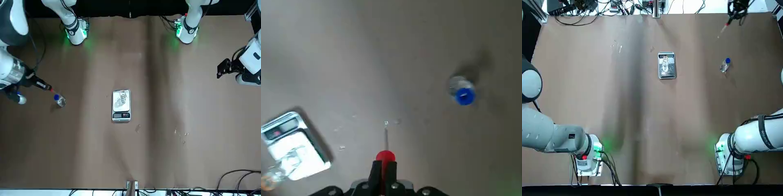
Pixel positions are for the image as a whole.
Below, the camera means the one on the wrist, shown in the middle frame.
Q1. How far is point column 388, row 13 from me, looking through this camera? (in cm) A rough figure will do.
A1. About 45cm.

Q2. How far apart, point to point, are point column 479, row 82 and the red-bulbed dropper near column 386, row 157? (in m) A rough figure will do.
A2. About 0.39m.

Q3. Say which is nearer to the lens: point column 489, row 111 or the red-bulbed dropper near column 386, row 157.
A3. The red-bulbed dropper near column 386, row 157.

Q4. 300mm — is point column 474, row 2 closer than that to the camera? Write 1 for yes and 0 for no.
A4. 0

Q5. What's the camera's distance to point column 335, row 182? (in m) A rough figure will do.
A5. About 0.61m.

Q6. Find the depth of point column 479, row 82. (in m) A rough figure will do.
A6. About 0.46m.

